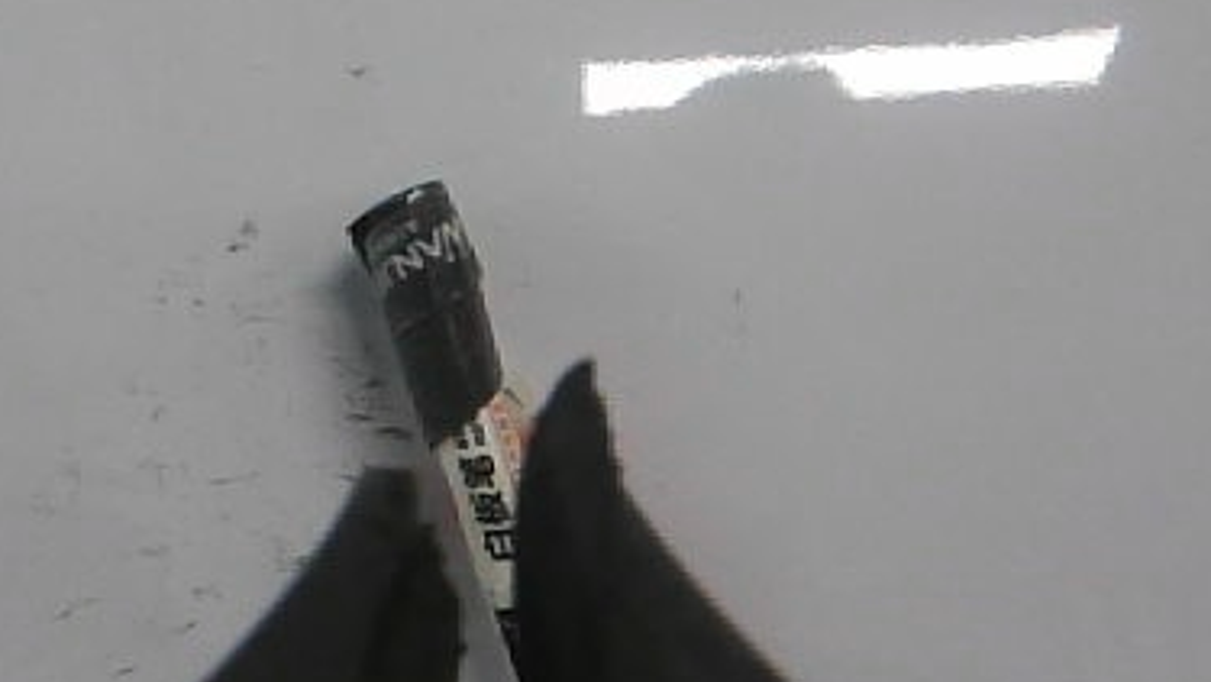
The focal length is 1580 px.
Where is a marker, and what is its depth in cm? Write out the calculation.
Position in the image: (411, 240)
Opposite edges: (425, 434), (519, 399)
Size in the image = √((519 − 425)² + (434 − 399)²) = 100 px
Physical size ≈ 2.0 cm
Depth = focal length × physical size / size in the image = 1580 × 2.0 / 100 = 31.6 cm
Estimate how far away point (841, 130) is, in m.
0.327
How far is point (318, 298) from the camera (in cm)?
32.6
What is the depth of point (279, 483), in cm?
32.6
